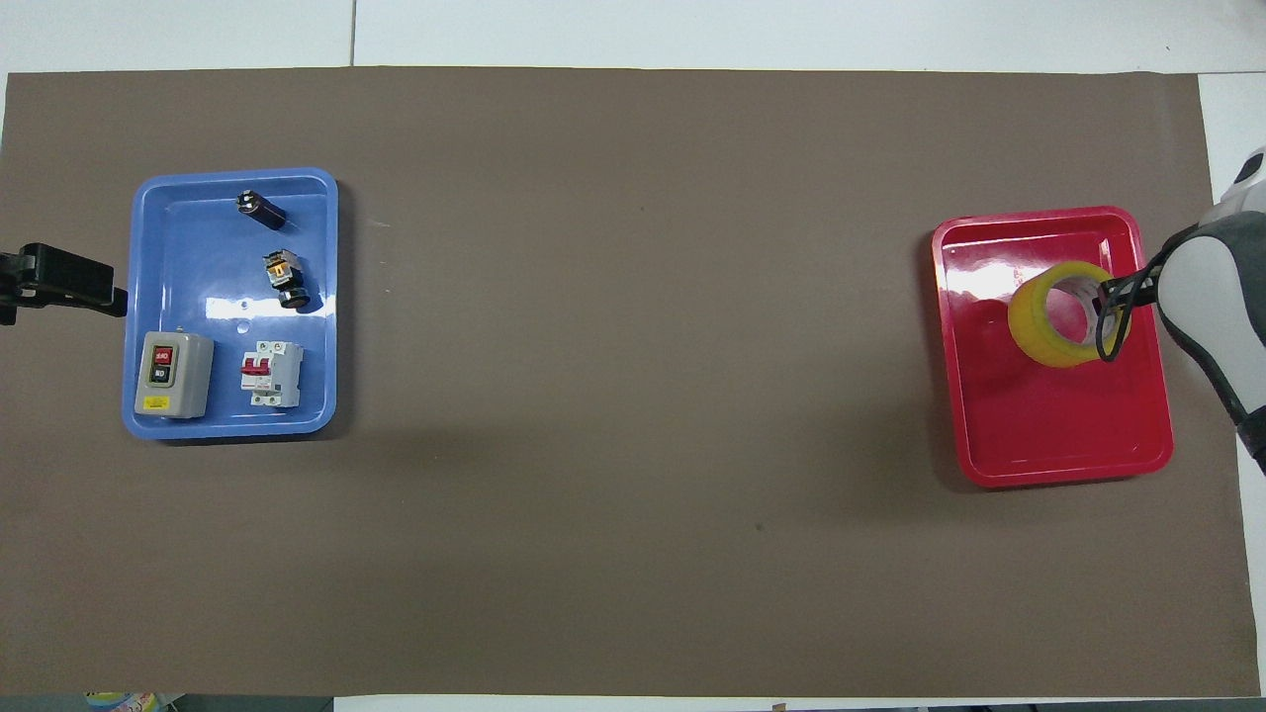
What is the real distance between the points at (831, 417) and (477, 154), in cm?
56.7
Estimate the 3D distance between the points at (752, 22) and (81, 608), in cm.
112.2
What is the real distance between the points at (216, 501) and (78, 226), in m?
0.41
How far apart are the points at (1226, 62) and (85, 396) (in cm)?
153.8
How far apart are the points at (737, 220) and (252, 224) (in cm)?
62.2
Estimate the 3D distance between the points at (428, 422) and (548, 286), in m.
0.23
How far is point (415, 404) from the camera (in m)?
0.85
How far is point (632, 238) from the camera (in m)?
0.88
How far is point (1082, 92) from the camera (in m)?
0.89
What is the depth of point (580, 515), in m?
0.84
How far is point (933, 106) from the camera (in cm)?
88.7
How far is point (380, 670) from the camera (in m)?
0.81
